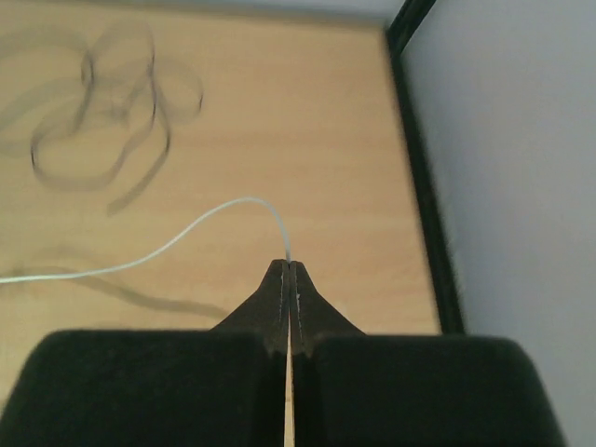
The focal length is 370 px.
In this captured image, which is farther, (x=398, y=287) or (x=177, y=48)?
(x=177, y=48)

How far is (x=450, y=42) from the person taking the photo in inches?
19.86

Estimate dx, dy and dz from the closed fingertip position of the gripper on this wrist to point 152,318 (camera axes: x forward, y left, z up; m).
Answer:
(0.222, 0.145, -0.077)

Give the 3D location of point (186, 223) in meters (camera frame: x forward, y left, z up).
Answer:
(0.407, 0.127, 0.003)

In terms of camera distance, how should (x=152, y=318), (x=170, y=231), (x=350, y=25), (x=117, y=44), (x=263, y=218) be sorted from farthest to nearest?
(x=350, y=25) → (x=117, y=44) → (x=263, y=218) → (x=170, y=231) → (x=152, y=318)

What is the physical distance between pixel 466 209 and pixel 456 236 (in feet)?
0.13

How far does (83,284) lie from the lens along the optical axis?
1.203 ft

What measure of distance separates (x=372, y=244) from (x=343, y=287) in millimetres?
66

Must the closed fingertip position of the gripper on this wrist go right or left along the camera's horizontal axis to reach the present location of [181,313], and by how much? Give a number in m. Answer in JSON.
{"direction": "left", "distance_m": 0.118}

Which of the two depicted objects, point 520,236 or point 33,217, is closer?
point 33,217

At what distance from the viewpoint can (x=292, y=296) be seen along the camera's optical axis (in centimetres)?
10.3

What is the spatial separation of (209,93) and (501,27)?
0.35 m

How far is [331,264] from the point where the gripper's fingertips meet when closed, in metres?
0.28

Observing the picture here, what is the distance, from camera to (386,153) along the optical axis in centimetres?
49.0

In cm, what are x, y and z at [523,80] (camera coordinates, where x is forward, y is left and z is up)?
(38.9, -24.0, 15.6)

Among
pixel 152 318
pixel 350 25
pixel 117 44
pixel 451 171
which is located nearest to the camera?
pixel 152 318

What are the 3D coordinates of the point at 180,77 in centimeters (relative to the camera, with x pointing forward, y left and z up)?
(45.9, 15.2, 18.7)

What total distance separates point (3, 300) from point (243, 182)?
0.27 m

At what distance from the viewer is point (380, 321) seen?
419 millimetres

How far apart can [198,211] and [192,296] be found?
9.5 centimetres

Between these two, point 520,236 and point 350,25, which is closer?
point 520,236

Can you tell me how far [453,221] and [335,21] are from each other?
34.5 cm

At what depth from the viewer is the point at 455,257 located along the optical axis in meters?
0.51

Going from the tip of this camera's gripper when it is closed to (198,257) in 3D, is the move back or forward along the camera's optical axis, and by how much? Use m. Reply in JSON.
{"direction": "forward", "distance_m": 0.250}

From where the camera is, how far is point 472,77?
0.46 meters

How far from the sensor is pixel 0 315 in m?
0.34

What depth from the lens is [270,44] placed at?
1.652ft
